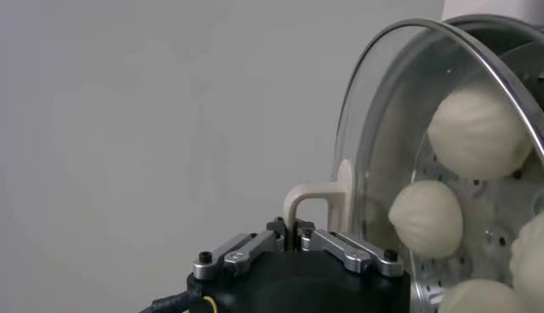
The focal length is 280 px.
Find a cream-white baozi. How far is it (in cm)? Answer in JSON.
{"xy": [426, 216], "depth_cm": 25.6}
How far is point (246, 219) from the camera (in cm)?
53.8
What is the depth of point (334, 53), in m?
0.500
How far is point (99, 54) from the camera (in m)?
0.508
